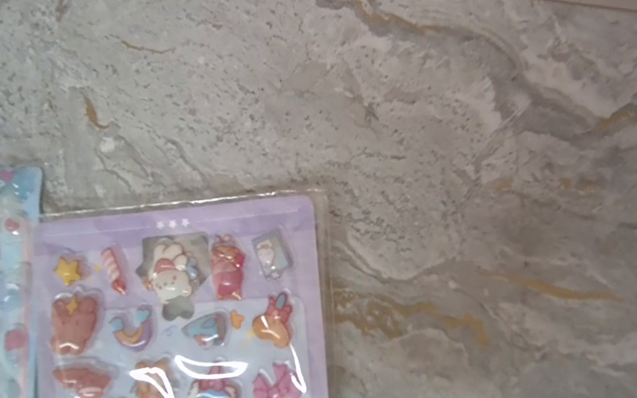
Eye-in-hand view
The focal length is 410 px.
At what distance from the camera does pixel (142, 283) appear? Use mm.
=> Depth: 138 mm.
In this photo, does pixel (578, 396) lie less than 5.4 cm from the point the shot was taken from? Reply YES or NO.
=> NO
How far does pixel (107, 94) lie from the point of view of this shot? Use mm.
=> It's 151 mm away.
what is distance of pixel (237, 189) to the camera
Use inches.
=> The camera is 5.5 in from pixel (237, 189).
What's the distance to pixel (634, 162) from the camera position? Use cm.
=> The depth is 12.1 cm.
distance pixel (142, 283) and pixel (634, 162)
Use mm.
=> I'd say 161 mm.
